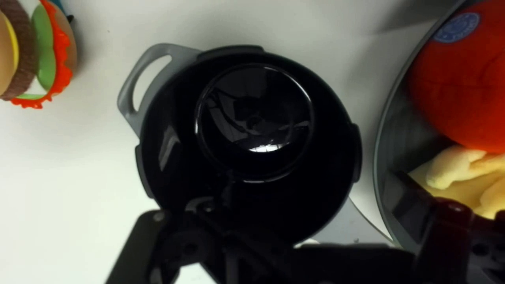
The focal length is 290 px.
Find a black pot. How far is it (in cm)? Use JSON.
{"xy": [290, 182], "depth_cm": 20.8}
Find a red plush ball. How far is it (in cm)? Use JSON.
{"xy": [456, 74], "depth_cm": 14.8}
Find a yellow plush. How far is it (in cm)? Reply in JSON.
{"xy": [462, 176], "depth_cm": 16.5}
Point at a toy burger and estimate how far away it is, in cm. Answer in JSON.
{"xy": [37, 40], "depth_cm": 17.5}
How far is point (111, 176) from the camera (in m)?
0.249
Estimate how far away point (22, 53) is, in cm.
16.6
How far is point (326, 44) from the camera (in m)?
0.202
